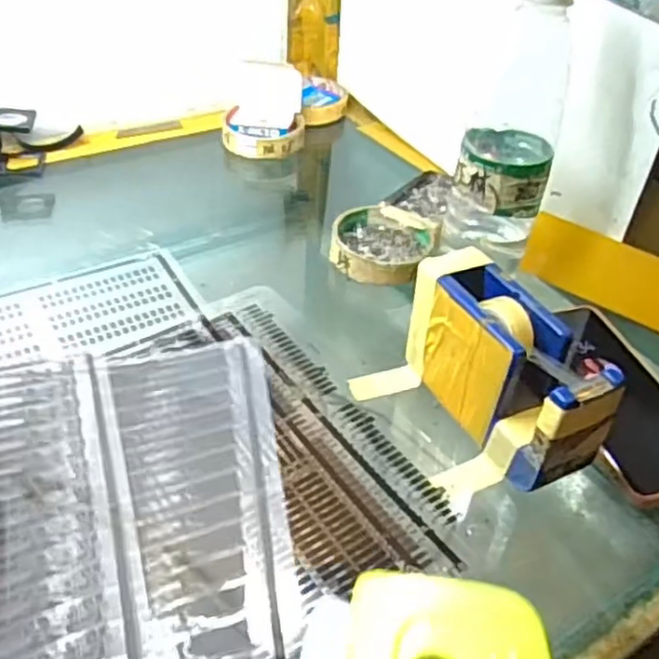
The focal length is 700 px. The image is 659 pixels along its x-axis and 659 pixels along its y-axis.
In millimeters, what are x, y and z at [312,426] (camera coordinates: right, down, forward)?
(-11, 60, 431)

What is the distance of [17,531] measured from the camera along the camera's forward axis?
14.07 inches

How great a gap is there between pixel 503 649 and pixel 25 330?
38.6 cm

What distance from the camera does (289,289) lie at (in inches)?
36.97

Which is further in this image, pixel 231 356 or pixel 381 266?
pixel 381 266

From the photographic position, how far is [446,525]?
38.0 centimetres

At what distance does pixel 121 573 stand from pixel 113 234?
56.5cm

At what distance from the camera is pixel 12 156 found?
0.680 m

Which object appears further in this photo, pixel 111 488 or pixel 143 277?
pixel 143 277

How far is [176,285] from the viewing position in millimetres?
536

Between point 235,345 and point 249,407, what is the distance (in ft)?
0.235

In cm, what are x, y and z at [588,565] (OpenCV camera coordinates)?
(21.3, 19.4, 56.7)

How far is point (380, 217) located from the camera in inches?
23.85

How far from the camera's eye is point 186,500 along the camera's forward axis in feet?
1.185

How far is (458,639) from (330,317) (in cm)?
73.9

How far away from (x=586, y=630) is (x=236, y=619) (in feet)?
0.581

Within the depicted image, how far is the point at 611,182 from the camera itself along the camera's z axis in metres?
0.534

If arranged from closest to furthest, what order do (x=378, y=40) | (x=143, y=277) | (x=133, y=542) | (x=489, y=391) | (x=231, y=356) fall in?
1. (x=133, y=542)
2. (x=489, y=391)
3. (x=231, y=356)
4. (x=143, y=277)
5. (x=378, y=40)

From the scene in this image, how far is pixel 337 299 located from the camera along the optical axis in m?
0.955

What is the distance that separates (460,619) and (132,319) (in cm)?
33.6

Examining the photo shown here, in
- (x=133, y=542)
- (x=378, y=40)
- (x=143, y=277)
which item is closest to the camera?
(x=133, y=542)

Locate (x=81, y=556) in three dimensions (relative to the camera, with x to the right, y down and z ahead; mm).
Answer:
(-122, 112, 342)

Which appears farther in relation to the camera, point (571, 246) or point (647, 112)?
point (571, 246)
